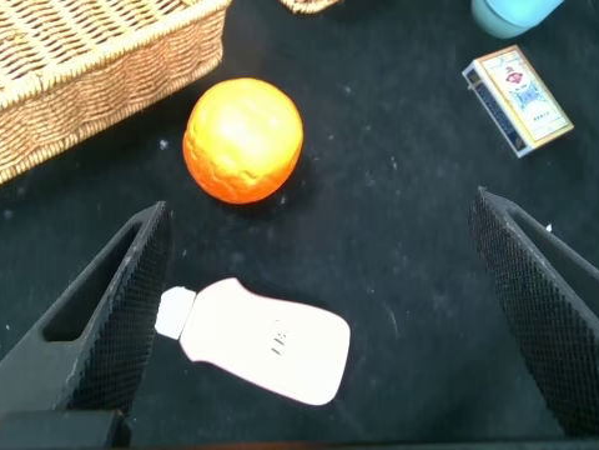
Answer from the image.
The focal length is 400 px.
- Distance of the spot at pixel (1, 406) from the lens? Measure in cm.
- 6.1 cm or so.
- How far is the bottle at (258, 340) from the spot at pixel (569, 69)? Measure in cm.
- approx 43.9 cm
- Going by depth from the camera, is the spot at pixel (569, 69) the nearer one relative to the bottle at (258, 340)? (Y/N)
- N
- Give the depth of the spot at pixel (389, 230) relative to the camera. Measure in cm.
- It's roughly 30.7 cm from the lens.
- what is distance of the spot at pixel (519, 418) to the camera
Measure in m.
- I'd say 0.288 m.
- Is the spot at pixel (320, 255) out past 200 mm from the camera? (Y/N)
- Y
